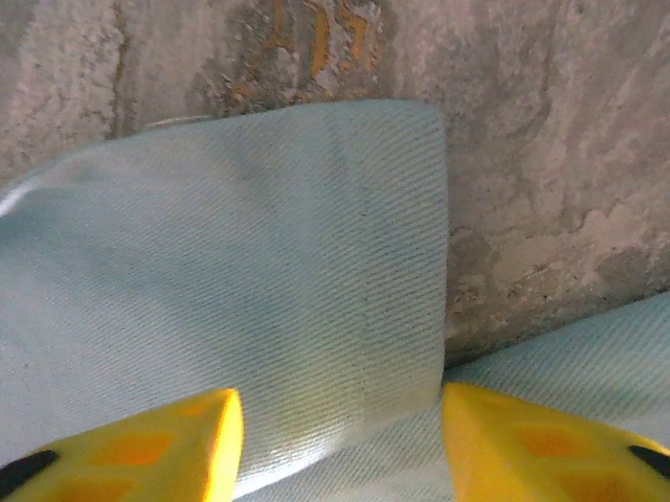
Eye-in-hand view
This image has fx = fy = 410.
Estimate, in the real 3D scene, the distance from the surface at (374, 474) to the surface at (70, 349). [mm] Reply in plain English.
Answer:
It comes to 109 millimeters.
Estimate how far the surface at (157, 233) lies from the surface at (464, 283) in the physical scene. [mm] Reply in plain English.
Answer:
Approximately 88 millimeters.
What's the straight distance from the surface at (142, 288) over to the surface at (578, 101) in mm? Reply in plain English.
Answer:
Just about 123 millimeters.
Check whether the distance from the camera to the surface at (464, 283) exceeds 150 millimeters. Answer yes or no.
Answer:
No.
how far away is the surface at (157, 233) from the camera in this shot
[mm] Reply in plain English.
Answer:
Close to 120 millimeters.
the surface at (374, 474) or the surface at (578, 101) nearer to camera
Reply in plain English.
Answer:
It's the surface at (578, 101).
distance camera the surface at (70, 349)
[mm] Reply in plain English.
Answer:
Close to 139 millimeters.
